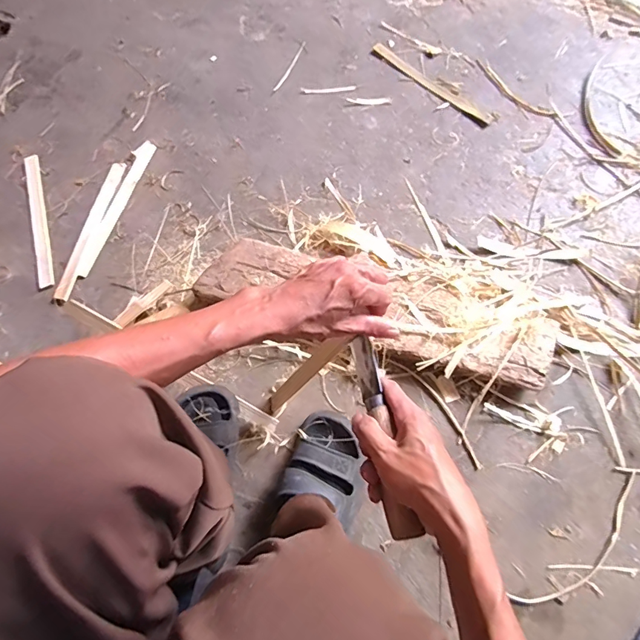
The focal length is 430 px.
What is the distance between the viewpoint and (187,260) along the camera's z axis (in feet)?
2.549

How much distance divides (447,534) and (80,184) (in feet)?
2.883

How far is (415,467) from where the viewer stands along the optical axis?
34.9cm

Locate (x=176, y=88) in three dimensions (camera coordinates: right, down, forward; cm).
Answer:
(-30.8, -49.7, 92.9)

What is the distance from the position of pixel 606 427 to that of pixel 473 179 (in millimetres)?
475

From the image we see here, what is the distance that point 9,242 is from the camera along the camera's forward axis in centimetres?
80.1

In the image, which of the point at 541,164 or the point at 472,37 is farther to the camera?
the point at 472,37

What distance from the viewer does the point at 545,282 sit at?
731mm

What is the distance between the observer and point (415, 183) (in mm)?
815

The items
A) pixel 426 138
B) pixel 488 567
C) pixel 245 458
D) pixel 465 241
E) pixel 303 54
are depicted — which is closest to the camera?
pixel 488 567

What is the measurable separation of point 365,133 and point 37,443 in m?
0.831

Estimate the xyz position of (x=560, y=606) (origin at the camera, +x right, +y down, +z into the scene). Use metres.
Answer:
(0.313, 0.373, 0.564)

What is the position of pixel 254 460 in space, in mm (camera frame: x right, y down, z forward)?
(-96, 208, 642)

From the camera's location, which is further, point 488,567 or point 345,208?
point 345,208

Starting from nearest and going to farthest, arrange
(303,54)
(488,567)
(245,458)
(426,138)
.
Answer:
(488,567) < (245,458) < (426,138) < (303,54)

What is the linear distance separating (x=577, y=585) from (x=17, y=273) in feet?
3.313

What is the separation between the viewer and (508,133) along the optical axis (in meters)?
0.843

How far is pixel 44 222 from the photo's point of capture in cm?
81.5

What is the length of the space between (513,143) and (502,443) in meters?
0.569

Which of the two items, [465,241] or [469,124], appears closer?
[465,241]

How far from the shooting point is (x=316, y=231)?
778 millimetres

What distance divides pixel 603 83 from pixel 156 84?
3.050 feet

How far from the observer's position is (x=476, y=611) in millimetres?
297
